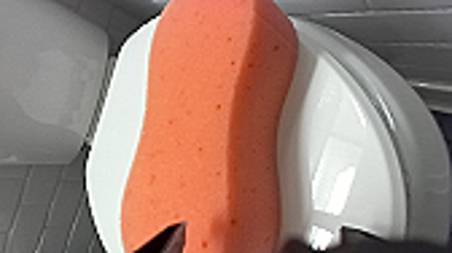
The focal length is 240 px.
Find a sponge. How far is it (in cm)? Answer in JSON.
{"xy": [208, 127], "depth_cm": 15.2}
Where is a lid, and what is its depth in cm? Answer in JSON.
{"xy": [337, 154], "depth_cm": 15.6}
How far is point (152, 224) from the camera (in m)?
0.170
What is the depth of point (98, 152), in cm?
41.5
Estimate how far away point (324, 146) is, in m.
0.163
